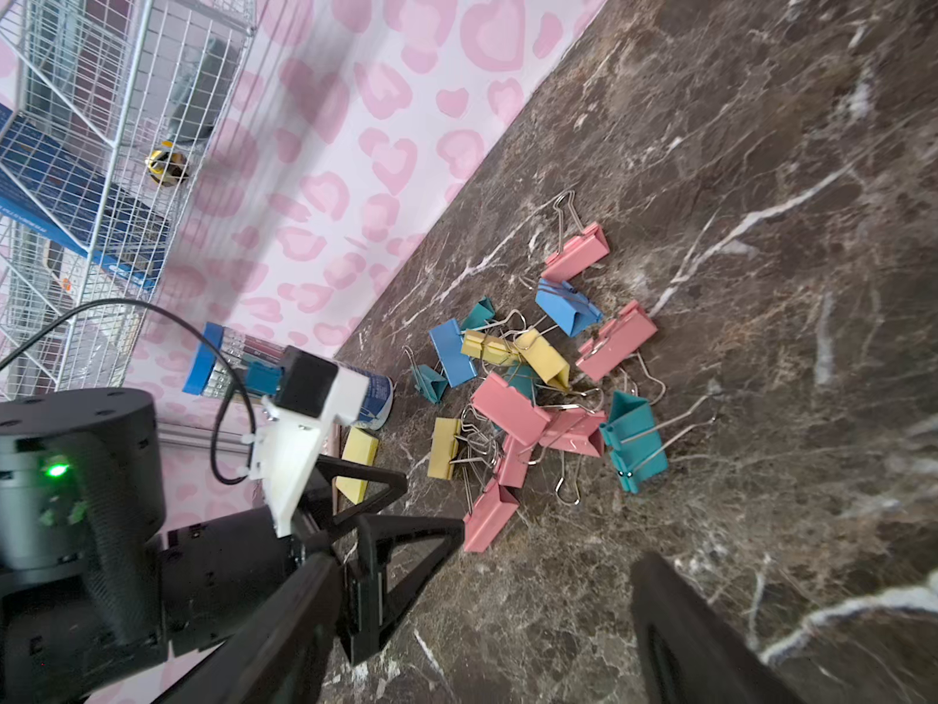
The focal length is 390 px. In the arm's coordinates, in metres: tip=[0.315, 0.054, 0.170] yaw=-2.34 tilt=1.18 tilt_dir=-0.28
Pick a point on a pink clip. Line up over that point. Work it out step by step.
Pink clip: at (488, 515)
Spot straight below the gripper: (731, 582)
Gap right in the picture: about -0.146 m
Gap up in the picture: about 0.038 m
Picture right, in the arm's axes = (cos(yaw), sin(yaw)) = (cos(-2.34), sin(-2.34)) = (-0.696, -0.718)
Picture up, in the arm's axes = (-sin(yaw), cos(yaw)) = (0.718, -0.696)
Move = gap right * picture right + gap up * picture up = -0.146 * (-0.696, -0.718) + 0.038 * (0.718, -0.696) = (0.129, 0.078) m
Goal = tip + move = (0.315, 0.054) + (0.129, 0.078) = (0.444, 0.132) m
Length of the move = sqrt(0.129^2 + 0.078^2) = 0.151 m
Lined up before moving (within 0.02 m)? 0.151 >= 0.02, so no
